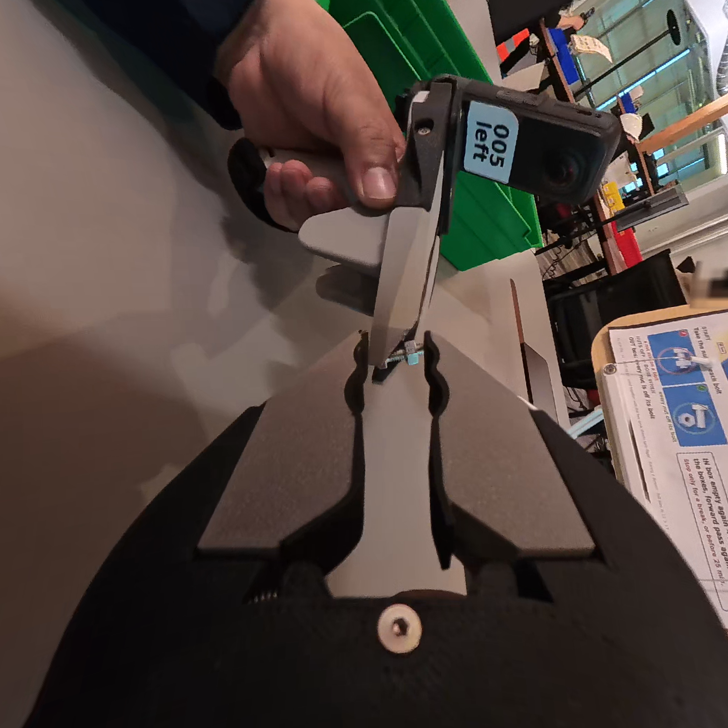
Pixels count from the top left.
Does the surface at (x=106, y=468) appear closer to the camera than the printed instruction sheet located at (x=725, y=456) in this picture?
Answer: yes
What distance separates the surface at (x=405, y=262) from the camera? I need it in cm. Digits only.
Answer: 14.7
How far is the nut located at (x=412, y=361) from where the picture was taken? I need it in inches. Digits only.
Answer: 6.1
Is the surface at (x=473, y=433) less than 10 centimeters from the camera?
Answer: yes
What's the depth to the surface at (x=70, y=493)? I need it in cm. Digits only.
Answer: 15.6
